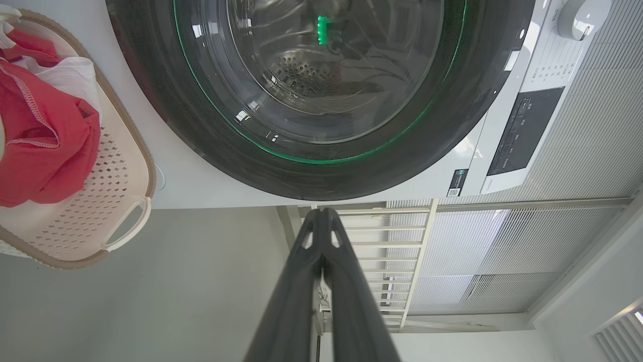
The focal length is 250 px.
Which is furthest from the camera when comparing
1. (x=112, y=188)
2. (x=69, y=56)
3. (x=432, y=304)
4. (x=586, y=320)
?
(x=432, y=304)

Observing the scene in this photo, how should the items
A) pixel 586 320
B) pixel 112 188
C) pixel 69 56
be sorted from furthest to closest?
pixel 586 320 → pixel 112 188 → pixel 69 56

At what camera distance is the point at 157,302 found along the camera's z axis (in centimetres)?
64.9

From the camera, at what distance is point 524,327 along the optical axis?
234.7 cm

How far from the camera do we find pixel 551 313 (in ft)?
7.04

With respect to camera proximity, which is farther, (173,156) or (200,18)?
(173,156)

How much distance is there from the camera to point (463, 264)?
2.10m

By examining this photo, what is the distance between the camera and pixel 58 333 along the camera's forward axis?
0.40 meters

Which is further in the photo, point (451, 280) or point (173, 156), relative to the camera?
point (451, 280)

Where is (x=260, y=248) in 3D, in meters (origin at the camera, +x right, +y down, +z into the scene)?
(-0.370, 0.337, 1.461)

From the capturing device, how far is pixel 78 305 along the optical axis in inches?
17.54

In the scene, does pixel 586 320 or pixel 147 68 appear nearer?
pixel 147 68

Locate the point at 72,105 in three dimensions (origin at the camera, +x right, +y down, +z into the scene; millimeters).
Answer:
(-306, -106, 283)

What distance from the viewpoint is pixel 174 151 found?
459 mm

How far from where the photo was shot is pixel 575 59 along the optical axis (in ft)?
1.21

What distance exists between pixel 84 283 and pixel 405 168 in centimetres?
65.0

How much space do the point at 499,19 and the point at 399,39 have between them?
121mm

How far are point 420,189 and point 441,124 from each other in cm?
16.9

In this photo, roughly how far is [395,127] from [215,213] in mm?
833

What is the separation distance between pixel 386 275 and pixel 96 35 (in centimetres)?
224.8

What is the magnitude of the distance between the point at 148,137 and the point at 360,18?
1.357 feet

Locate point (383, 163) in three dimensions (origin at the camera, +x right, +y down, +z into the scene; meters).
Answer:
(0.102, -0.049, 0.413)

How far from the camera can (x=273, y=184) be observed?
0.44 metres
